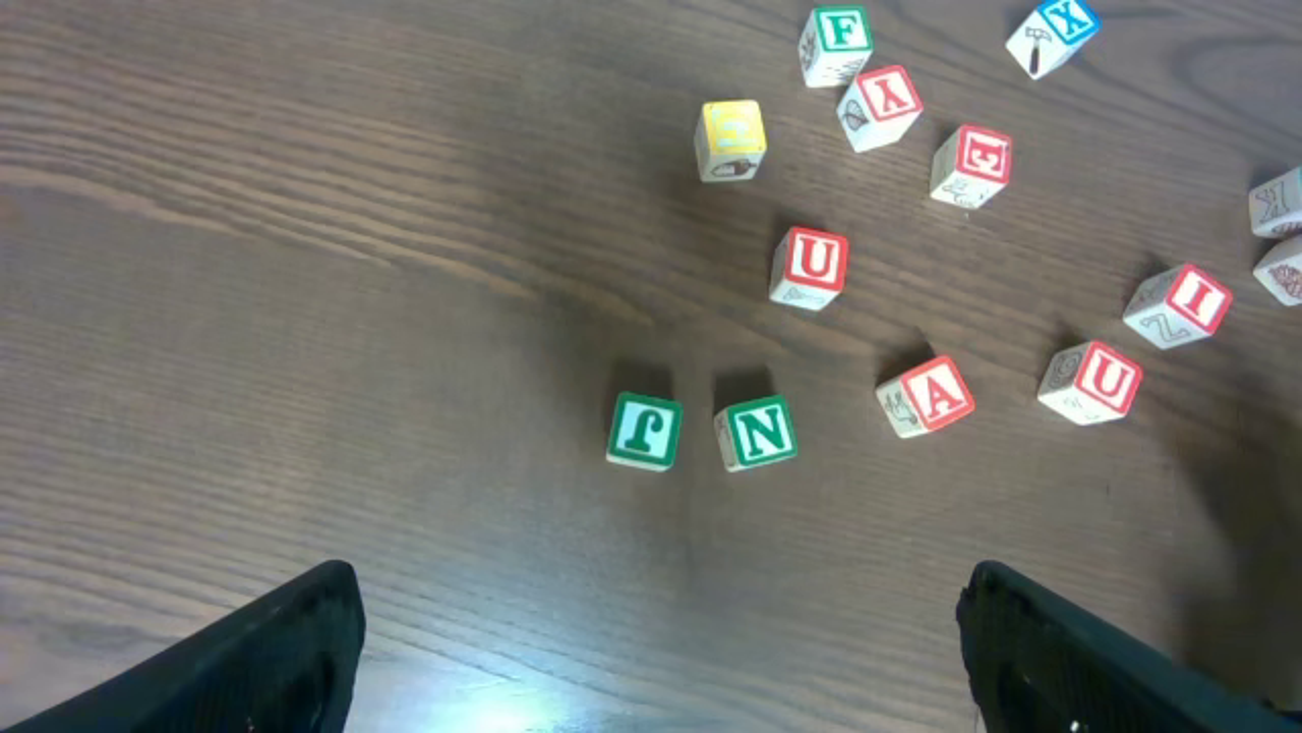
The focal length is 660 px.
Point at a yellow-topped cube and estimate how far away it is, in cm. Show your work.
Position in the image: (729, 139)
Edge pixels: (728, 103), (733, 180)
Apparent size = √((733 − 728)² + (180 − 103)²) = 77 px
True size ≈ 4.0 cm
Depth = focal length × true size / apparent size = 660 × 4.0 / 77 = 34.3 cm
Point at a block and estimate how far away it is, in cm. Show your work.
Position in the image: (1091, 377)
Edge pixels: (1072, 421), (1109, 346)
Apparent size = √((1109 − 1072)² + (421 − 346)²) = 84 px
True size ≈ 4.3 cm
Depth = focal length × true size / apparent size = 660 × 4.3 / 84 = 33.8 cm
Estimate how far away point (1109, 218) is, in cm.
39.0
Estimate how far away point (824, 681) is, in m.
0.32
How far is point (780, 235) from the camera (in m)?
0.37
